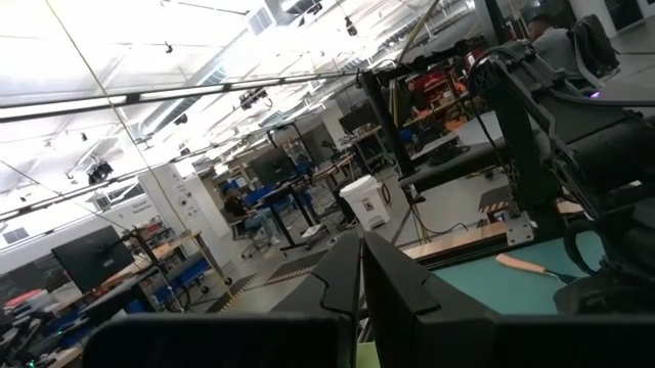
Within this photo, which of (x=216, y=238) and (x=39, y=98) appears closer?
(x=39, y=98)

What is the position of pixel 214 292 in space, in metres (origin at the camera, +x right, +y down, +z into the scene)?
(-1.696, 1.547, 4.828)

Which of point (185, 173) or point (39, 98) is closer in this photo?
point (39, 98)

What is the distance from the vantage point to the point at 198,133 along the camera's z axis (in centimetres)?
548.7

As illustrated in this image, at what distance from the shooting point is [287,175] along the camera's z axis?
494.6 centimetres

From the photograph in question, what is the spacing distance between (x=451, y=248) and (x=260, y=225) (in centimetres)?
471.1

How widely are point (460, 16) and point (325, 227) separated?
3.709 metres

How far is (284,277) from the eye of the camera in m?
4.190

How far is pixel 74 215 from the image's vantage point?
4600 millimetres

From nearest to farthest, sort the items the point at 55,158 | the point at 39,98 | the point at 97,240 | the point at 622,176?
the point at 622,176 < the point at 97,240 < the point at 39,98 < the point at 55,158

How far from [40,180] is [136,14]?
110.57 inches

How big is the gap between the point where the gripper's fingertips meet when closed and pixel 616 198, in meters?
0.296

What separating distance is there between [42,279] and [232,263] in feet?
7.883

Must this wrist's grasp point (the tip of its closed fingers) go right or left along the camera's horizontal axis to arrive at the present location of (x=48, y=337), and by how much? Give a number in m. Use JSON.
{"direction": "left", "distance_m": 2.089}

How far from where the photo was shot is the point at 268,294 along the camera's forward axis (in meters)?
3.912

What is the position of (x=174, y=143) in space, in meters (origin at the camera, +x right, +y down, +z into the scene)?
(-2.542, -0.712, 5.382)

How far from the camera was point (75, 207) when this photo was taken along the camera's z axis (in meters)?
4.617

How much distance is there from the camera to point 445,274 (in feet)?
2.430

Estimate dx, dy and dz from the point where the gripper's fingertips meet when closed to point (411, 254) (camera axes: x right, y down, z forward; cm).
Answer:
(21.4, 16.4, 80.0)

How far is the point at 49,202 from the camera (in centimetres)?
445.6

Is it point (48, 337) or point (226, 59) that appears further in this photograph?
point (226, 59)

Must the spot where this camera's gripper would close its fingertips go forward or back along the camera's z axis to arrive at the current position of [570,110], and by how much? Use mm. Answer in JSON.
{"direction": "forward", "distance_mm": 222}

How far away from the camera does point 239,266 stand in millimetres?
5624

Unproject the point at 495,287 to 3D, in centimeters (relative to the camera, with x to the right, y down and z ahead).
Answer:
(30.7, 18.7, 61.1)

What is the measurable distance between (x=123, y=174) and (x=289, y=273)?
2.936 meters

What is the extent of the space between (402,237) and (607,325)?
3570 mm

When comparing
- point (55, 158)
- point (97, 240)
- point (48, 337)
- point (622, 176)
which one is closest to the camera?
point (622, 176)
